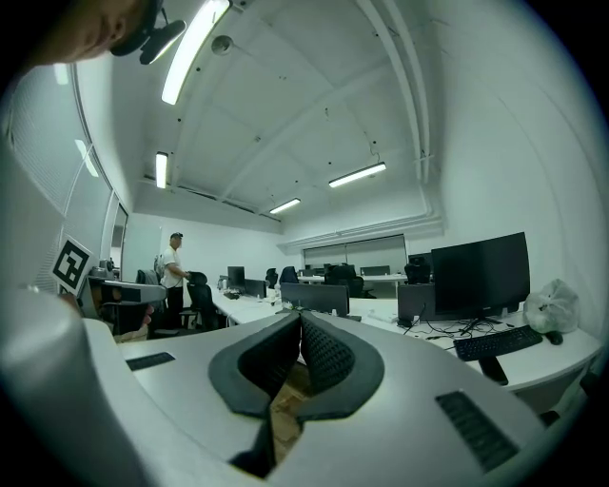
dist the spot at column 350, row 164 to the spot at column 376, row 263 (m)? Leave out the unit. 2.72
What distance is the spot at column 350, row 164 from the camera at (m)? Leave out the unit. 3.04
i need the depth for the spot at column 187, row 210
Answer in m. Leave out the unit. 3.39
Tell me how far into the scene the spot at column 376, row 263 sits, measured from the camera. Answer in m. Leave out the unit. 3.76
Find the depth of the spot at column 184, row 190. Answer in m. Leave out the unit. 3.21
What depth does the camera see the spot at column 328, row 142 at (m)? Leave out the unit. 2.43
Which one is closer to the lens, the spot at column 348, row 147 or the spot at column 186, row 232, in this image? spot at column 348, row 147
